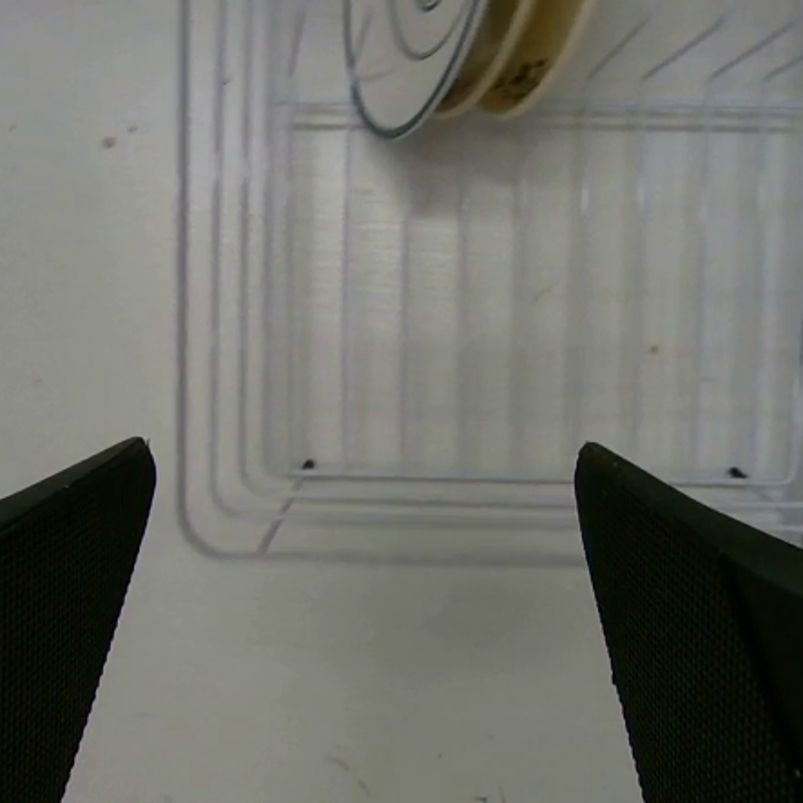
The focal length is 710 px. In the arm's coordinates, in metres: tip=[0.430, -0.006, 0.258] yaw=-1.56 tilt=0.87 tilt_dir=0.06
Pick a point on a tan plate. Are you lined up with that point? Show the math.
Tan plate: pixel (561, 6)
Going straight down, the gripper lands at: (410, 402)
Error right in the picture ≈ 0.062 m
Error up in the picture ≈ 0.157 m
Picture right, in the arm's axes = (cos(yaw), sin(yaw)) = (cos(-1.56), sin(-1.56)) = (0.011, -1.000)
Picture up, in the arm's axes = (-sin(yaw), cos(yaw)) = (1.000, 0.011)
Move = error right * picture right + error up * picture up = 0.062 * (0.011, -1.000) + 0.157 * (1.000, 0.011) = (0.158, -0.060) m
Goal = tip + move = (0.430, -0.006) + (0.158, -0.060) = (0.588, -0.066) m
Distance to move = sqrt(0.158^2 + (-0.060)^2) = 0.169 m
Lined up (within 0.02 m)? 0.169 >= 0.02, so no
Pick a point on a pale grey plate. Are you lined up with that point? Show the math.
Pale grey plate: pixel (421, 24)
Going straight down, the gripper lands at: (410, 402)
Error right in the picture ≈ 0.008 m
Error up in the picture ≈ 0.169 m
Picture right, in the arm's axes = (cos(yaw), sin(yaw)) = (cos(-1.56), sin(-1.56)) = (0.011, -1.000)
Picture up, in the arm's axes = (-sin(yaw), cos(yaw)) = (1.000, 0.011)
Move = error right * picture right + error up * picture up = 0.008 * (0.011, -1.000) + 0.169 * (1.000, 0.011) = (0.169, -0.006) m
Goal = tip + move = (0.430, -0.006) + (0.169, -0.006) = (0.599, -0.012) m
Distance to move = sqrt(0.169^2 + (-0.006)^2) = 0.169 m
Lined up (within 0.02 m)? 0.169 >= 0.02, so no
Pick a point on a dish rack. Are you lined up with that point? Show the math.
Dish rack: pixel (225, 386)
Going straight down, the gripper lands at: (410, 402)
Error right in the picture ≈ -0.103 m
Error up in the picture ≈ 0.008 m
Picture right, in the arm's axes = (cos(yaw), sin(yaw)) = (cos(-1.56), sin(-1.56)) = (0.011, -1.000)
Picture up, in the arm's axes = (-sin(yaw), cos(yaw)) = (1.000, 0.011)
Move = error right * picture right + error up * picture up = -0.103 * (0.011, -1.000) + 0.008 * (1.000, 0.011) = (0.007, 0.103) m
Goal = tip + move = (0.430, -0.006) + (0.007, 0.103) = (0.437, 0.097) m
Distance to move = sqrt(0.007^2 + 0.103^2) = 0.103 m
Lined up (within 0.02 m)? 0.103 >= 0.02, so no
